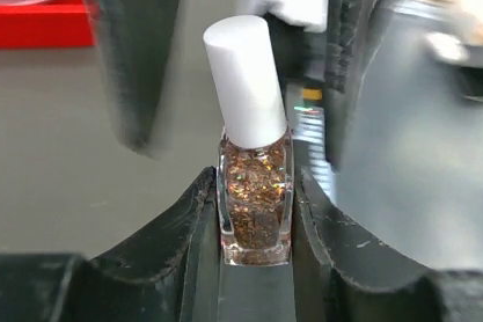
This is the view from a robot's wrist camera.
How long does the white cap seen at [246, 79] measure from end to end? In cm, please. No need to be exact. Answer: 3 cm.
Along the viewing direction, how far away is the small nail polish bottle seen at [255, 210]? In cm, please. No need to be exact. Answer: 12 cm.
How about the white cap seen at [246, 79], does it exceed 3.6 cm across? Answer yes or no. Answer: No.
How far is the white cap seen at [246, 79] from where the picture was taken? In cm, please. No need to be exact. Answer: 11 cm.
